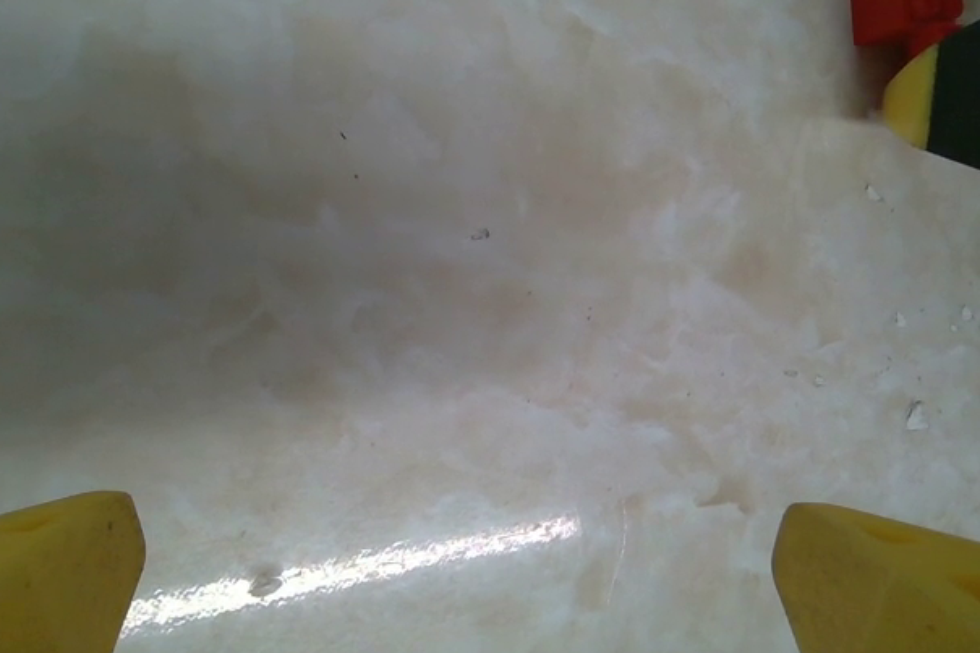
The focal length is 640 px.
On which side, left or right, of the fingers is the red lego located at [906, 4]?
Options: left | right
right

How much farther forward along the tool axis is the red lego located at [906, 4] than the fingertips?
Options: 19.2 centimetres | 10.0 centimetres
19.2 centimetres

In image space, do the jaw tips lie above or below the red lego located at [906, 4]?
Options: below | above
below

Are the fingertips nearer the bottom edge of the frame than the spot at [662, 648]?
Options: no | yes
no

